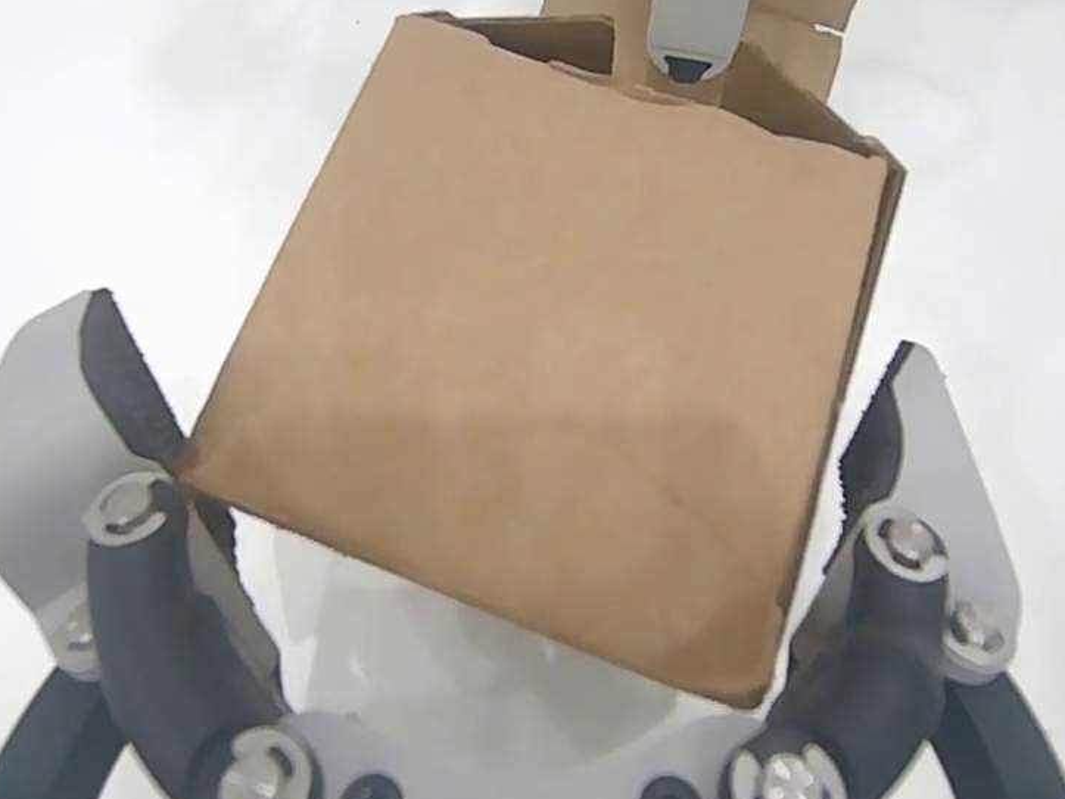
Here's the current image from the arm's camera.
The cardboard at pixel <544, 353> measures 8.4 cm across.
The z-distance from the camera to the cardboard at pixel <544, 353> is 9.8 cm.
